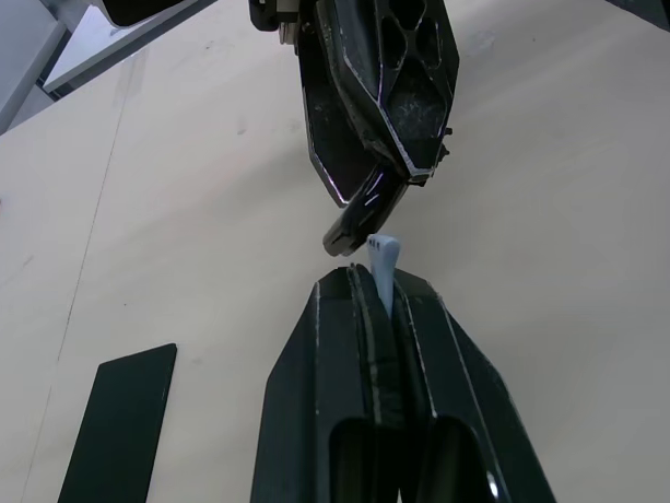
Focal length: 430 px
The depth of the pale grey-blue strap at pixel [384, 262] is 8.1cm.
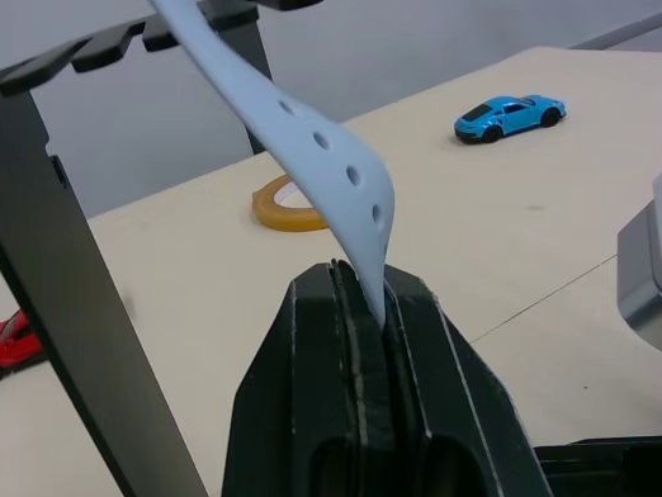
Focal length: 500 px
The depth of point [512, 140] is 46.1cm.
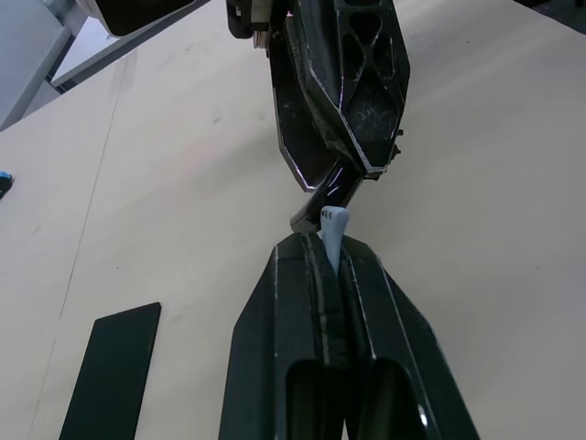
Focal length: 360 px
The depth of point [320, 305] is 6.5cm.
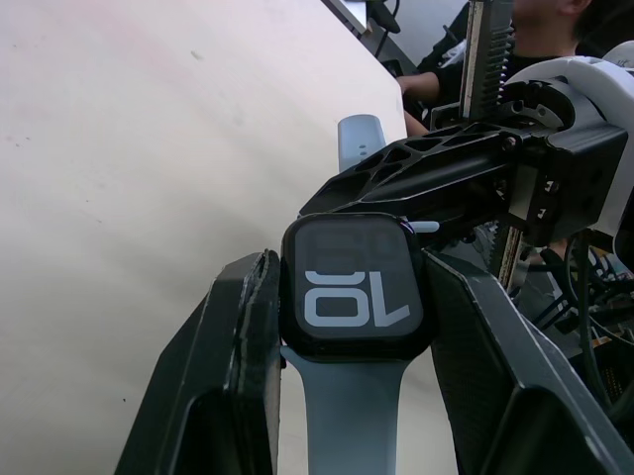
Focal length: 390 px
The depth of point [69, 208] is 15.2cm.
